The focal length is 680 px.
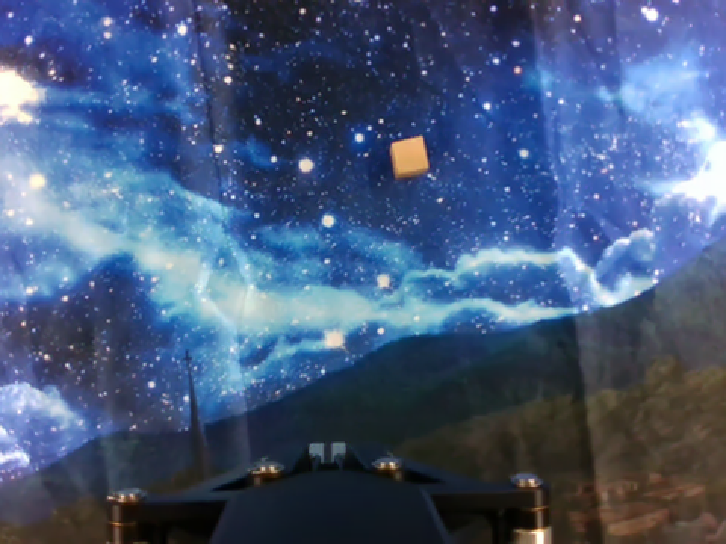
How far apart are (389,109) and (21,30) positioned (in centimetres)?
24.0

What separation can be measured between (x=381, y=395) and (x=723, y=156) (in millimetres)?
259

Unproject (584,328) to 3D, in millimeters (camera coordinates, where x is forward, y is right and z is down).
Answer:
(430, 137, 35)

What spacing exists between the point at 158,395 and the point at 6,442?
9.9cm

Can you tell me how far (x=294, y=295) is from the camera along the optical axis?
42.7 cm

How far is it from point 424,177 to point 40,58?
0.840ft

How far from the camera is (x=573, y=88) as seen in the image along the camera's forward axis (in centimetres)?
43.6

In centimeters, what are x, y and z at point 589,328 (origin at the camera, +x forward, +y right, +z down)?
(43.0, 14.0, 3.5)

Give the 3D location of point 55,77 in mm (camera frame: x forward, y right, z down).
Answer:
(430, -196, -124)

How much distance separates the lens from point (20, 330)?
423 mm

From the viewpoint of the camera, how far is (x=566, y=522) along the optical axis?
1.391 feet

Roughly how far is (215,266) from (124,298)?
0.199 ft

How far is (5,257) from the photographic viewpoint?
0.425 m

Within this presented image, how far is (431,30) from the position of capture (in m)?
0.436

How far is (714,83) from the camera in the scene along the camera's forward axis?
1.438 ft

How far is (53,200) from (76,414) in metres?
0.136

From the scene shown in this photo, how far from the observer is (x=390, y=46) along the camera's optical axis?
43.5 cm

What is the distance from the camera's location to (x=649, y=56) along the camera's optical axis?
0.438 m
